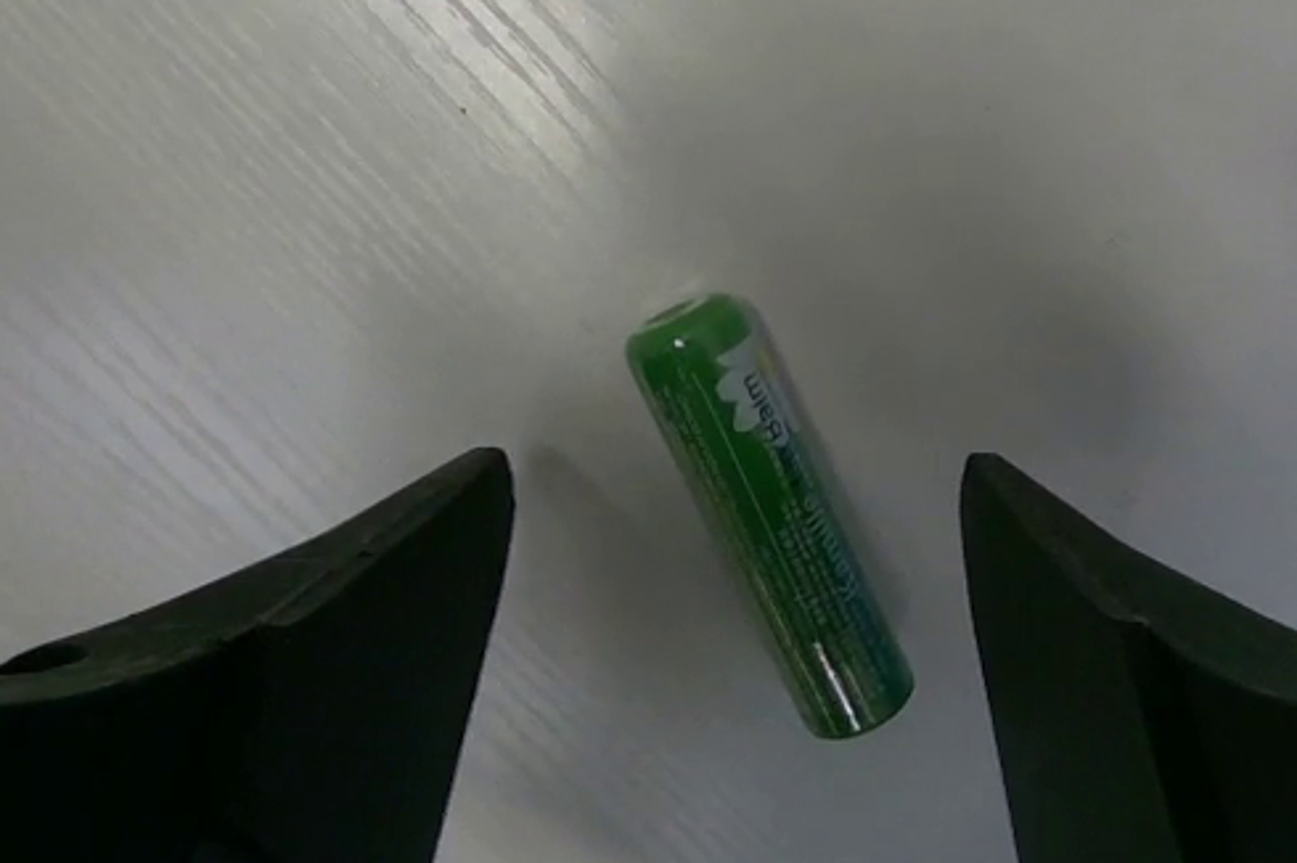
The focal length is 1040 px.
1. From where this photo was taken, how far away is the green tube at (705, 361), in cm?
The camera is 14.2 cm from the green tube at (705, 361).
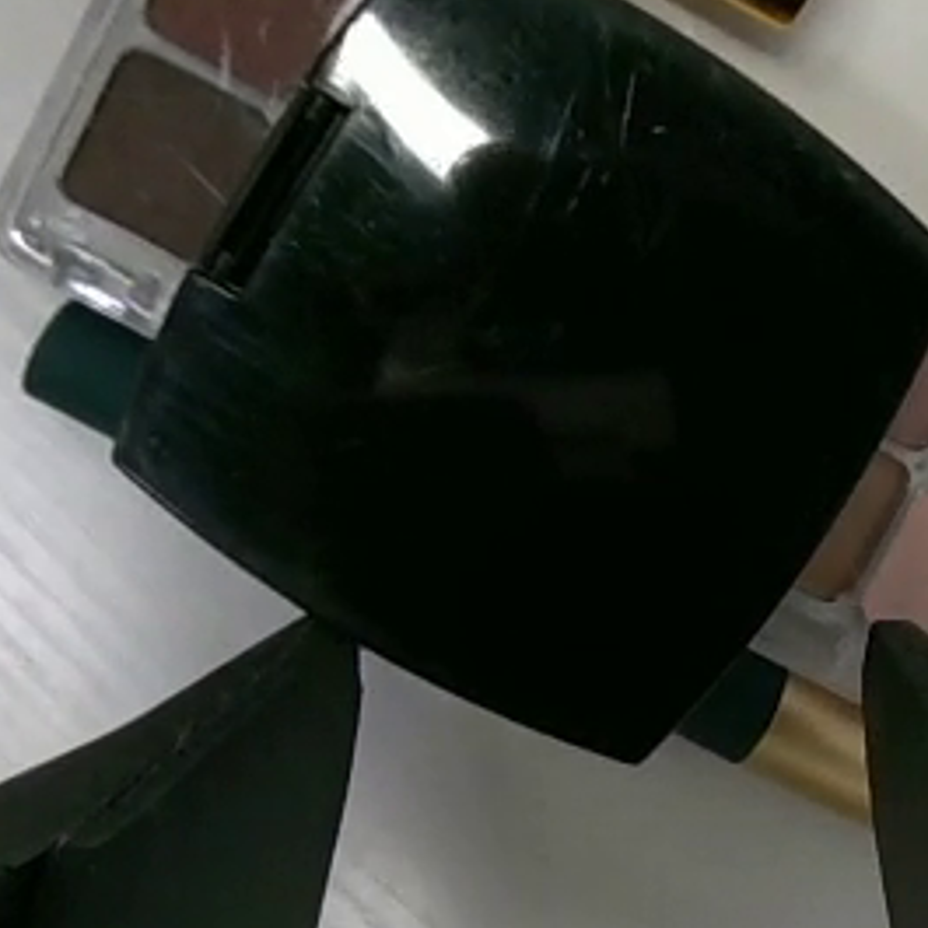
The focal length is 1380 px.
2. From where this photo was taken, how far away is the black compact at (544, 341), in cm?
The camera is 12.7 cm from the black compact at (544, 341).
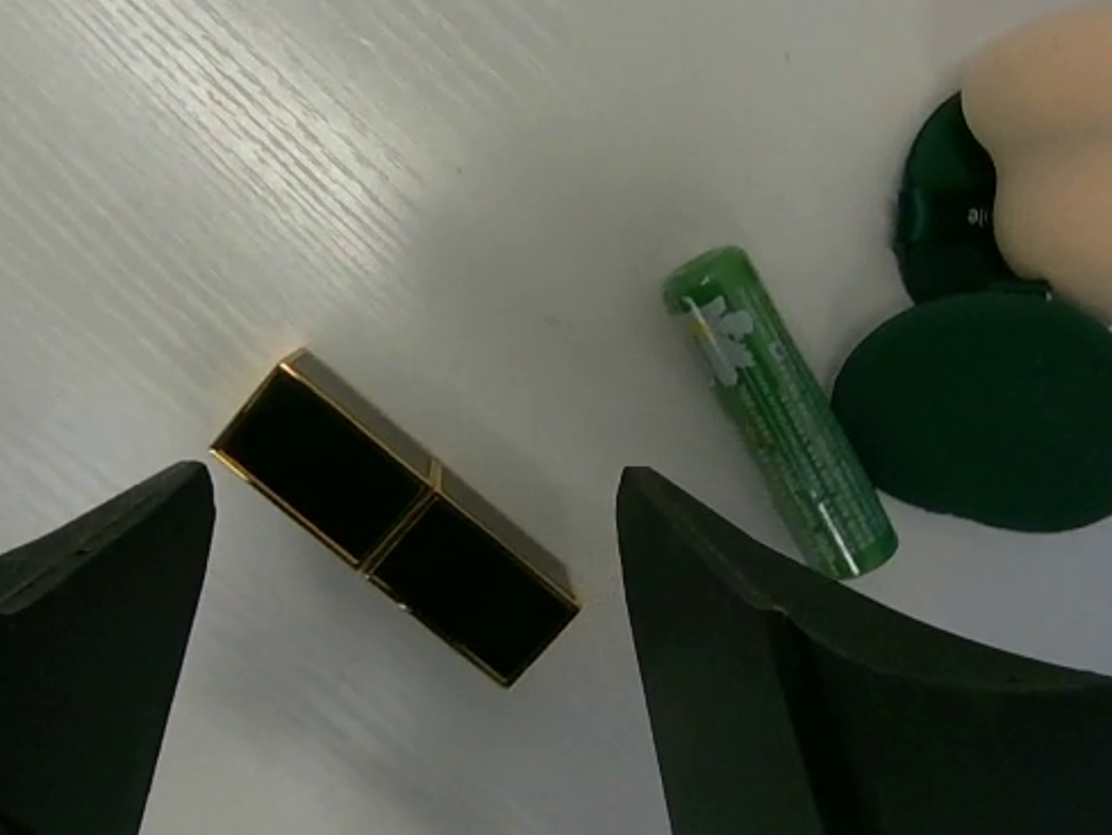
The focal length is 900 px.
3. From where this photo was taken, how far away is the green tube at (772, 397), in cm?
The camera is 16.7 cm from the green tube at (772, 397).
